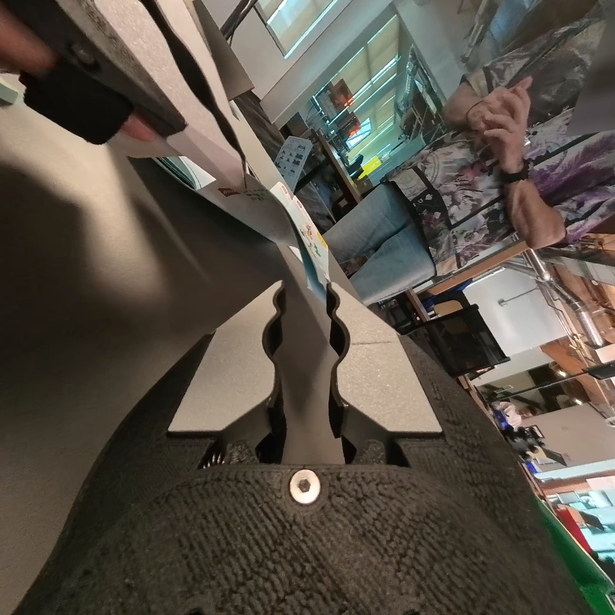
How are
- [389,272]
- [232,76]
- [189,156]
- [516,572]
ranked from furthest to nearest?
[389,272]
[232,76]
[189,156]
[516,572]

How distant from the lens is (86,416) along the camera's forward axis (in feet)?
0.330

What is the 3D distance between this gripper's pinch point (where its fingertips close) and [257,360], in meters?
0.077

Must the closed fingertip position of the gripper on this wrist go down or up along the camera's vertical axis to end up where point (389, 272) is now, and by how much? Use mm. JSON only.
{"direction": "up", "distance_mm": 119}

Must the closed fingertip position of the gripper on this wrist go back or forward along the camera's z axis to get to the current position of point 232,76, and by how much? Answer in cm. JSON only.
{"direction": "forward", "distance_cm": 31.8}

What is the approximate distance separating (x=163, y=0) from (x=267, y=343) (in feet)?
0.496

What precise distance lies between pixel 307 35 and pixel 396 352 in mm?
5755

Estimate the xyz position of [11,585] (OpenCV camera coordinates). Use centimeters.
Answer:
(-8.1, 7.6, 7.0)

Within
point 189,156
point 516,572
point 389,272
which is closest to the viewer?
point 516,572

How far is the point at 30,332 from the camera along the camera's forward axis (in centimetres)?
9.9

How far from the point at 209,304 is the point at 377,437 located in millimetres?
154

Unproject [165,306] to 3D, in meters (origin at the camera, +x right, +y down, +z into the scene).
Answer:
(-0.085, 0.000, 0.154)

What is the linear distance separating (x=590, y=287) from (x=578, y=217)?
540.9 centimetres

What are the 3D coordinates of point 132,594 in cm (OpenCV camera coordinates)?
(-2.6, 4.3, 3.8)

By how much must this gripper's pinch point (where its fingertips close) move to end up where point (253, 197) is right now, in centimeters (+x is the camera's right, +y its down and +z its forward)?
(-4.0, -6.9, 4.1)

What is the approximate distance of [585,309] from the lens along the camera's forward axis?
4.414m

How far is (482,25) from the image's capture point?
121.04 inches

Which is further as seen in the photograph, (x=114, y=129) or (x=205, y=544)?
(x=114, y=129)

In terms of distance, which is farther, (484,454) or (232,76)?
(232,76)

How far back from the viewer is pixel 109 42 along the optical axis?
0.085m

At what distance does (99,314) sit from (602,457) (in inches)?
305.16

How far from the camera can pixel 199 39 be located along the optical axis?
130 millimetres

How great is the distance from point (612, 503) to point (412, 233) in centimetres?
711.1

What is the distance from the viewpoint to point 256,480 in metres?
0.051

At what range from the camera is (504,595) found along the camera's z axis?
0.038 meters

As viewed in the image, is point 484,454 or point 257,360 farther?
point 257,360

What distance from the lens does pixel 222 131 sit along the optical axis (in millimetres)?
149
